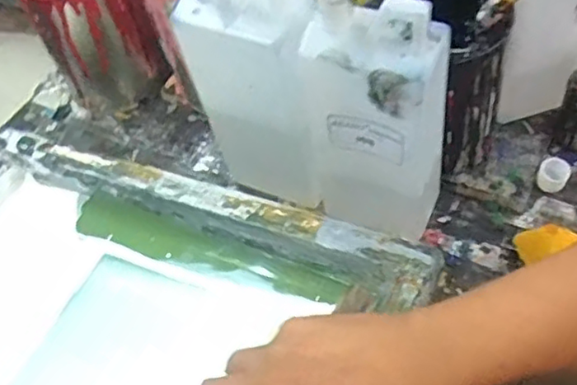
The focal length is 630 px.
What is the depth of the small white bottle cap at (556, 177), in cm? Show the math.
Endpoints: (563, 158), (543, 193)
True size ≈ 3.7 cm
Size in pixels = √((563 - 543)² + (193 - 158)²) = 40 px
Depth = focal length × true size / size in pixels = 630 × 3.7 / 40 = 58.3 cm
